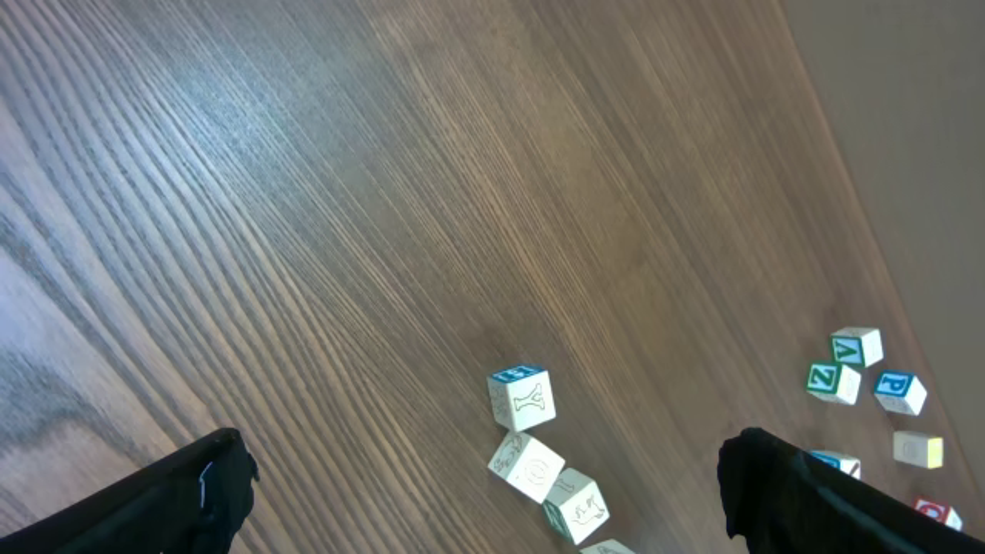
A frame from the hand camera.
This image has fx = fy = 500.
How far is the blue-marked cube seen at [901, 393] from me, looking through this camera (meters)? about 0.492 meters
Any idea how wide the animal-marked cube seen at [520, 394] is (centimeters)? about 3.8 centimeters
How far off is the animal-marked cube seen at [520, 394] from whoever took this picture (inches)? about 11.7 inches
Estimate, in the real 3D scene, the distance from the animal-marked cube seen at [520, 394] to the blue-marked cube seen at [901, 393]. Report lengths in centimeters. about 43.8 centimeters
